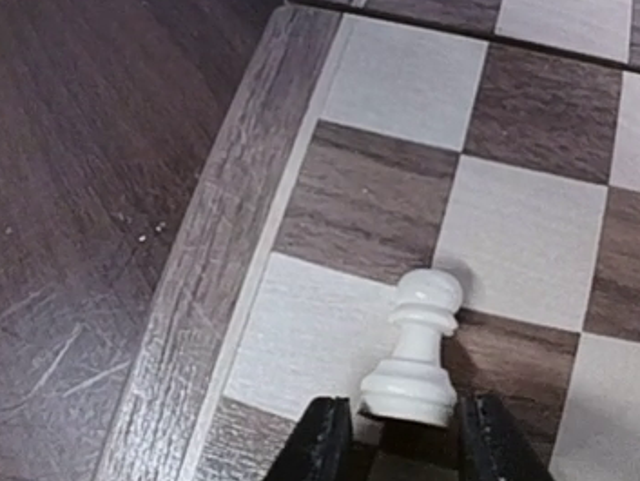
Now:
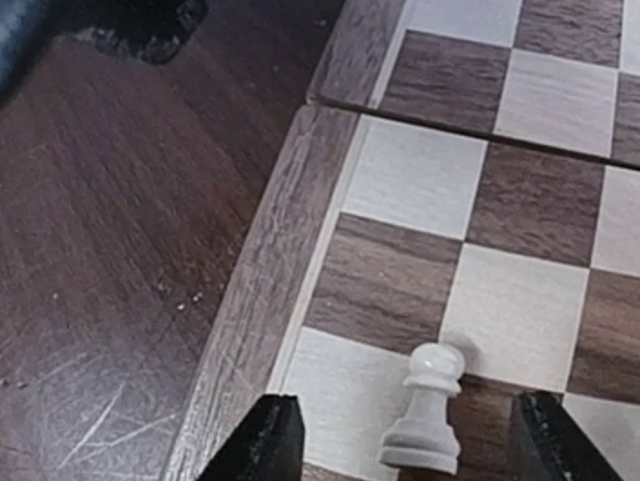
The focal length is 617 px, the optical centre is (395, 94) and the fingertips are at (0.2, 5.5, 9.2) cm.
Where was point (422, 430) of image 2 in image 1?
[411, 375]
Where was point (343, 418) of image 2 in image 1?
[318, 361]
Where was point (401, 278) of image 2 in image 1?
[388, 195]
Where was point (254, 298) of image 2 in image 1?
[217, 220]
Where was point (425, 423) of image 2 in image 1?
[415, 367]
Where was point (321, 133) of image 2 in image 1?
[299, 34]
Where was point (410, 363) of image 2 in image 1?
[398, 295]
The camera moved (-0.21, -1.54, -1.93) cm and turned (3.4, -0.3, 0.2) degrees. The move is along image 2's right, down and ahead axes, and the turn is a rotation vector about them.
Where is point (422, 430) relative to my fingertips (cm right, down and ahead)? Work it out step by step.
In image 1: (411, 375)
Lens distortion: too large to triangulate
Depth by eye: about 10.9 cm
Right of the camera: about 0.5 cm
Down from the camera: about 6.6 cm
From the fingertips = (right, down, depth) - fingertips = (0.5, 6.6, 10.9) - (0.2, 5.5, 9.2) = (0.3, 1.1, 1.7) cm
Between the fingers? maybe
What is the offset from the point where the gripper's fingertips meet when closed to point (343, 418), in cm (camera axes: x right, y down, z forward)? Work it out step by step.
In image 1: (318, 361)
Lens distortion: large, but it has little effect on this depth
With the camera's turn undone = (318, 361) rotated by (-3.4, 0.3, -0.2) degrees = (320, 406)
Parallax in x = 320 - 343 = -23 px
Pixels from centre = 320 - 395 = -75 px
Depth = (focal length * move right - pixels from centre * move ahead) / parallax = (617 * (-0.21) - (-75) * (-1.93)) / (-23) = (-129.57 - 144.75) / (-23) = -274.32 / (-23) = 11.9 cm
Right of the camera: about -1.1 cm
Down from the camera: about 6.9 cm
From the fingertips = (right, down, depth) - fingertips = (-1.1, 6.9, 11.9) - (0.2, 5.5, 9.2) = (-1.3, 1.4, 2.7) cm
Between the fingers? no
